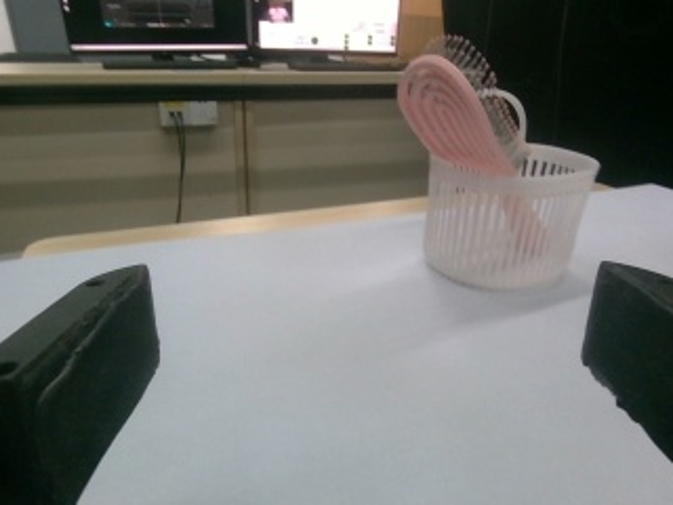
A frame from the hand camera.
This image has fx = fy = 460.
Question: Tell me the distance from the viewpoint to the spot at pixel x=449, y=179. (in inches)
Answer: Depth: 13.4 in.

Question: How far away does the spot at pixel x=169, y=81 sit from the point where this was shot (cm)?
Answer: It's about 130.7 cm away.

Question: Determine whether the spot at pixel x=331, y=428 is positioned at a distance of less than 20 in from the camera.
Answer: Yes

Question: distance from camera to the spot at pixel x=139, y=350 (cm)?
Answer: The depth is 8.4 cm.

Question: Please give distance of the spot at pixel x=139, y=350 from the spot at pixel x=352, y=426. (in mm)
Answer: Best guess: 172 mm.

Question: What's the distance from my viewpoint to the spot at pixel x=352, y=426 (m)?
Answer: Somewhere near 0.234 m.

